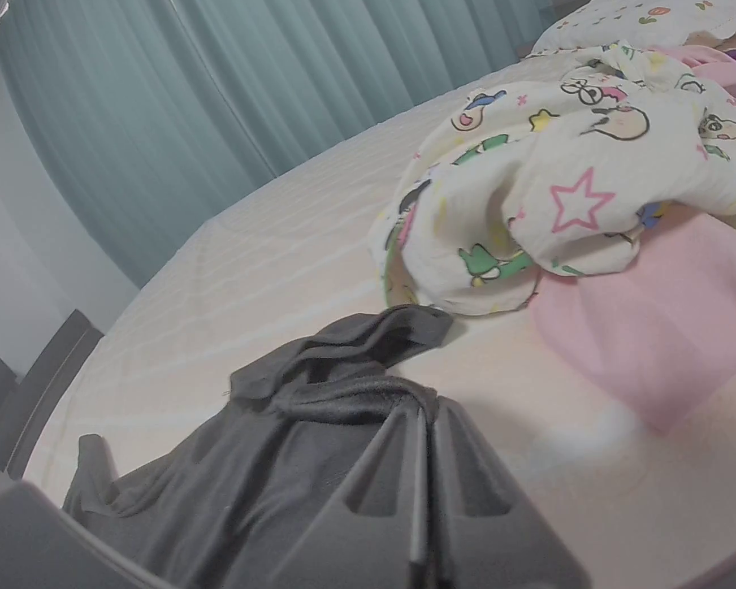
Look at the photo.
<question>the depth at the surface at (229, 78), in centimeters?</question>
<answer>Estimated at 113.1 cm.</answer>
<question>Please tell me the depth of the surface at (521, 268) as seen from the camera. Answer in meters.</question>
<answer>0.123 m or so.</answer>
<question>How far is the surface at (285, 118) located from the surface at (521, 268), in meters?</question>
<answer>1.489 m</answer>
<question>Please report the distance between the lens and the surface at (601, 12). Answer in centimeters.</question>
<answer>Somewhere near 40.3 cm.</answer>
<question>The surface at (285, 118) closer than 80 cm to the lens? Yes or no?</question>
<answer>No</answer>
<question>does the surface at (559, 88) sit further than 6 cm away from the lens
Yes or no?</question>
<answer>Yes</answer>
